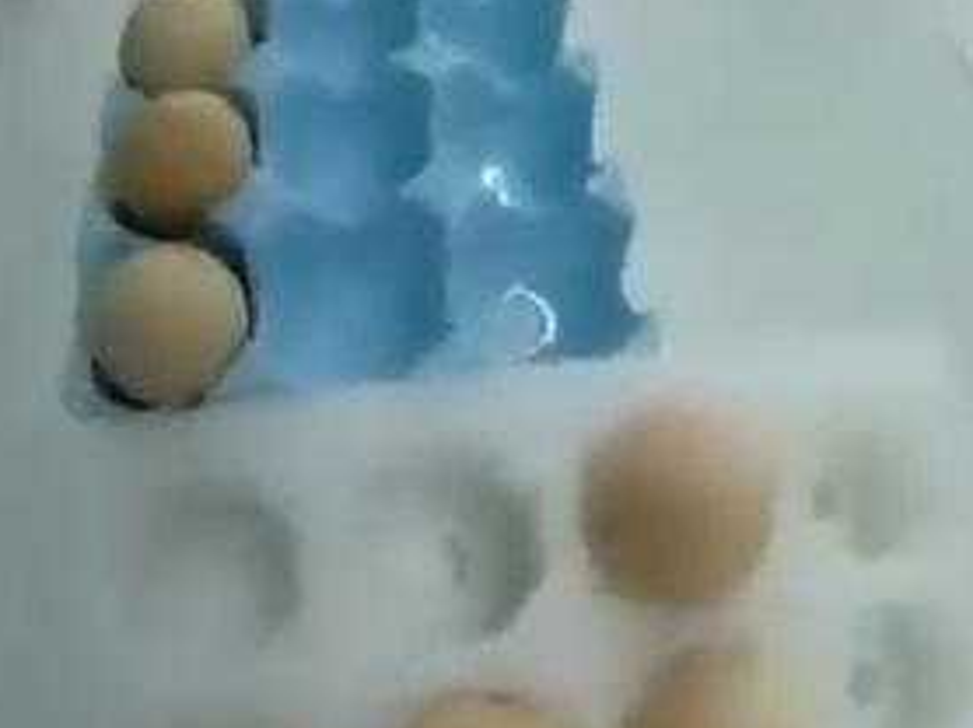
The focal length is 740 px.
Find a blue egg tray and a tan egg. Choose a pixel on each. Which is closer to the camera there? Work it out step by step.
Blue egg tray: at (428, 222), depth ≈ 17.4 cm
Tan egg: at (677, 491), depth ≈ 14.2 cm
Depths: 14.2 < 17.4
Answer: tan egg
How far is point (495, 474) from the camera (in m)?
0.156
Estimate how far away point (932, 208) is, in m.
0.238
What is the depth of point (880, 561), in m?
0.161
